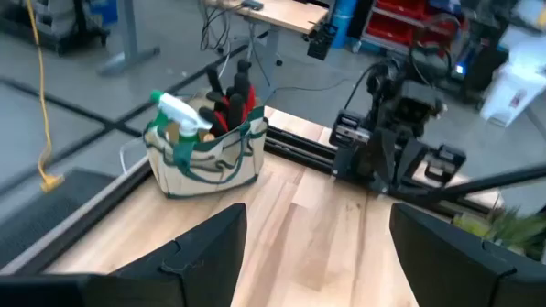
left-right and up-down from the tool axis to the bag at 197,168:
left: 6 inches, down: 4 inches
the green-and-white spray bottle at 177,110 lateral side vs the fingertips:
left
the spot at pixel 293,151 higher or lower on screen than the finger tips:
higher
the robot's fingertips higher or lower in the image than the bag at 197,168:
lower
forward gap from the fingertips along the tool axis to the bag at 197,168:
12 inches
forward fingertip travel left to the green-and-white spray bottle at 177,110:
13 inches
